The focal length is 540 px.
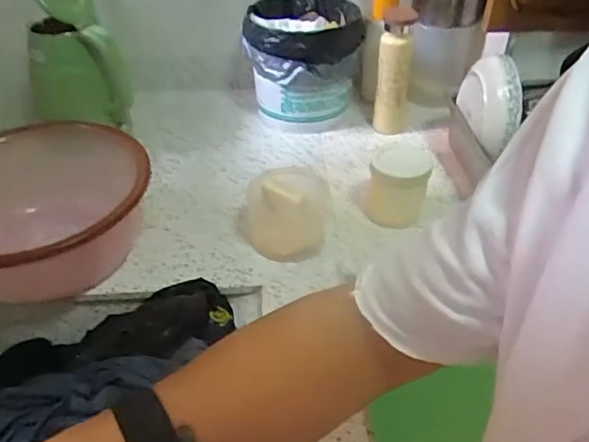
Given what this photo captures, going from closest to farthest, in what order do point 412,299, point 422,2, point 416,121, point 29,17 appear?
point 412,299, point 29,17, point 422,2, point 416,121

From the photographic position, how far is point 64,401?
0.627 m

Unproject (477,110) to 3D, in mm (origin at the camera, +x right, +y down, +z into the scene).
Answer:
(296, -180, 878)

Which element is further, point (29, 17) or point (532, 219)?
point (29, 17)

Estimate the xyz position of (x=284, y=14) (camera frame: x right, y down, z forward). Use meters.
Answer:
(-0.020, -0.396, 1.030)

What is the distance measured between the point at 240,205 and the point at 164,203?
12.0 centimetres

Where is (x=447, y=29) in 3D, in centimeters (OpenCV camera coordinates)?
(28.1, -35.3, 99.4)

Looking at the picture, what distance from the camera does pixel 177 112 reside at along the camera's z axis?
1028mm

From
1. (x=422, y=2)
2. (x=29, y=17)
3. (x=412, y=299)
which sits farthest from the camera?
(x=422, y=2)

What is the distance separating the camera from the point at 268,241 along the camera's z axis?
0.758 metres

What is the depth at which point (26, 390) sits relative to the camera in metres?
0.644

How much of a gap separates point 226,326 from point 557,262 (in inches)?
20.05

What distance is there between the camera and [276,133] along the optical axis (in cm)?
101.2

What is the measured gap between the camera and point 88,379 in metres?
0.628

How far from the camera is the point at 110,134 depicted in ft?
2.565

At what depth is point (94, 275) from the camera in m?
0.732

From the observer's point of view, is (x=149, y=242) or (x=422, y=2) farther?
(x=422, y=2)

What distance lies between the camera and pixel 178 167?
3.059 feet

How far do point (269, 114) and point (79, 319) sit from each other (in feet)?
1.608

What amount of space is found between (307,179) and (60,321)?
0.409 m

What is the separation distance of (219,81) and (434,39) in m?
0.452

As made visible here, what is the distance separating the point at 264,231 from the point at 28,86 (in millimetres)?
468

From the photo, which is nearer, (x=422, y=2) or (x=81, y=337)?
(x=81, y=337)
